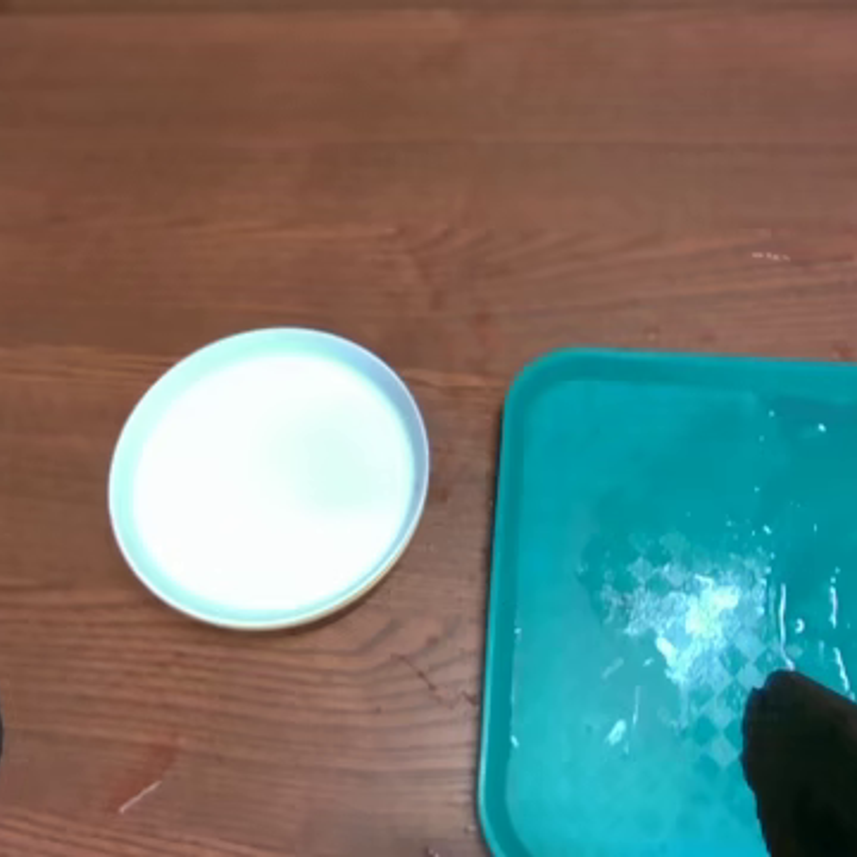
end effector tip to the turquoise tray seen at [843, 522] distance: 16.5 inches
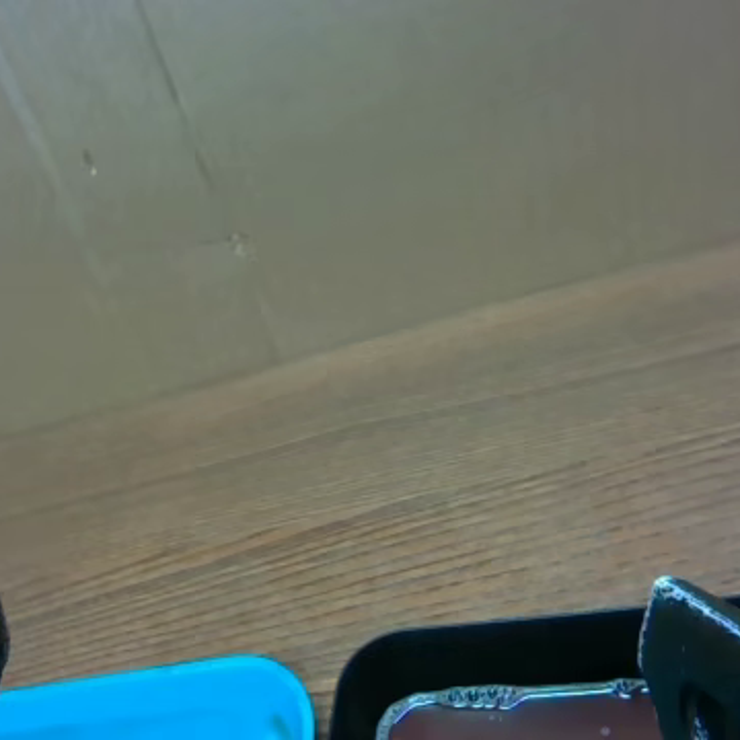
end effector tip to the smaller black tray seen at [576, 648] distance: 7.8 inches
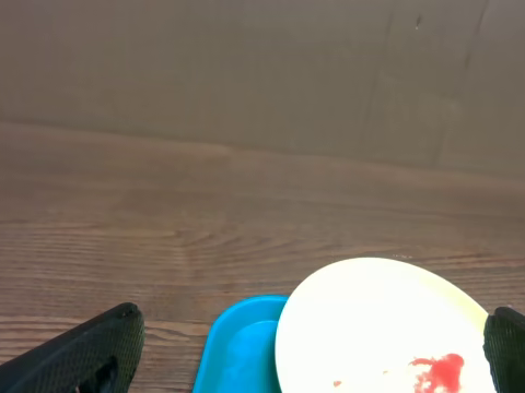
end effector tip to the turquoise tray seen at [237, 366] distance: 7.5 inches
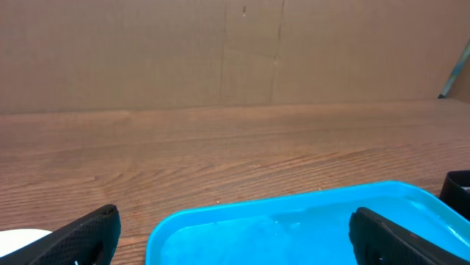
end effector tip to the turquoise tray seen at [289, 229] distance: 9.3 inches
